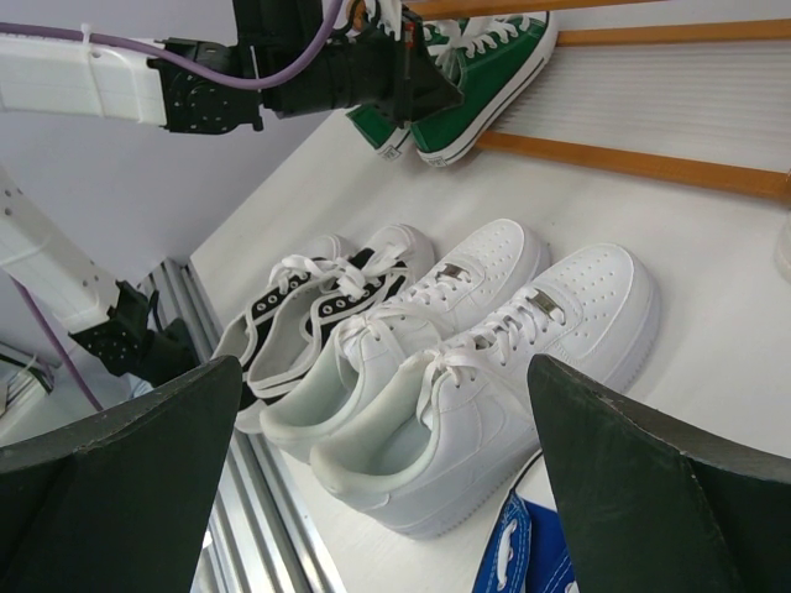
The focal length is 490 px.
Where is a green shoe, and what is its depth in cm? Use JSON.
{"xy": [496, 62], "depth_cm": 53.7}
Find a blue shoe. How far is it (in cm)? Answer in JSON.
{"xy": [525, 556], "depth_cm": 28.4}
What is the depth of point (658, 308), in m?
0.35
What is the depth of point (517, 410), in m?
0.31
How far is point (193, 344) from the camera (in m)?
0.69
